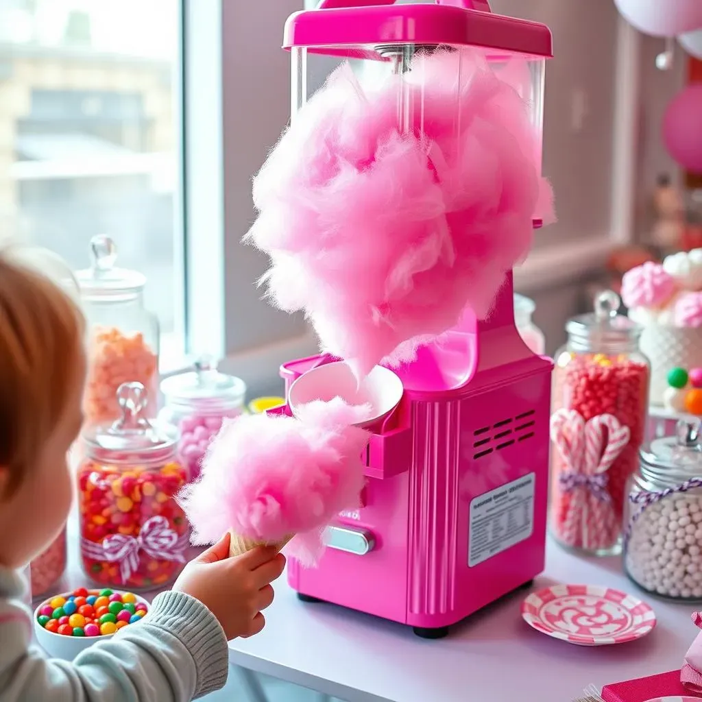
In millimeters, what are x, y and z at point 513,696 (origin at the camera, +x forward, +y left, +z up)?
(854, -139, -296)

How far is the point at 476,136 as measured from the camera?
0.78m

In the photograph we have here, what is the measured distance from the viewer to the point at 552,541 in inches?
47.2

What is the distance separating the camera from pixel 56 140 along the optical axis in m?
2.01

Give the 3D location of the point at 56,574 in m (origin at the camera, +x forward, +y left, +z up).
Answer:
(1.06, 0.31, -0.24)

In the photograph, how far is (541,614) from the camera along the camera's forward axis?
0.99m

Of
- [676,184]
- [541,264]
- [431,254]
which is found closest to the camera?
[431,254]

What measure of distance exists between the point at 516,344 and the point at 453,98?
286mm

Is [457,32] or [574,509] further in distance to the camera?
[574,509]

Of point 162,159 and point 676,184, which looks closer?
point 162,159

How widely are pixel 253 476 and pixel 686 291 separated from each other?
90 centimetres

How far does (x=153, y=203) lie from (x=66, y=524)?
140cm

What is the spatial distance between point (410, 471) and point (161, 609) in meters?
0.26

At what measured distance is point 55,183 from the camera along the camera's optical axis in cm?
296

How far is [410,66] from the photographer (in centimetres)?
82

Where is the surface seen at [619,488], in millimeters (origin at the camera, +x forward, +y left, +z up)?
(1171, -315, -161)

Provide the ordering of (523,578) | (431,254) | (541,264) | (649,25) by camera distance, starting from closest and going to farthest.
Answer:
(431,254) → (523,578) → (649,25) → (541,264)

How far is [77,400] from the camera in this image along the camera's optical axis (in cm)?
64

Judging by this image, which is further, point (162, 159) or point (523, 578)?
point (162, 159)

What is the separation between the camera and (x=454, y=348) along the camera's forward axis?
939 mm

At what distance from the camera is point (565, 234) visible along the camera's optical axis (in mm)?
2576

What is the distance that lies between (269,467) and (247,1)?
34.3 inches

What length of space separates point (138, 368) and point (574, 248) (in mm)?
1660
